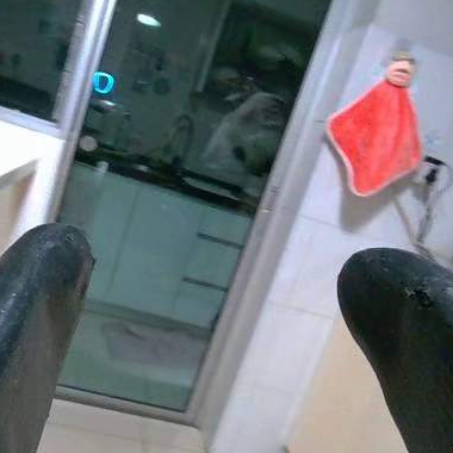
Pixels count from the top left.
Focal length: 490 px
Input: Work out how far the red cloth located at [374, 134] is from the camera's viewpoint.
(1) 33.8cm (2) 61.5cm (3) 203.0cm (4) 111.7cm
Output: 4
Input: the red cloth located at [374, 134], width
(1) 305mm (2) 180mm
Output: 2
